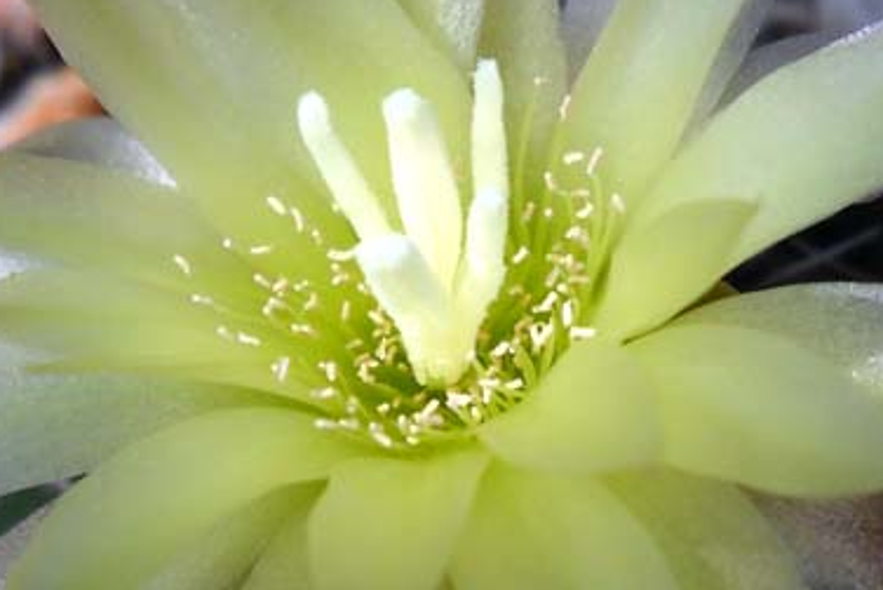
(1) the depth at the stigma, in cm?
Solution: 12.5 centimetres
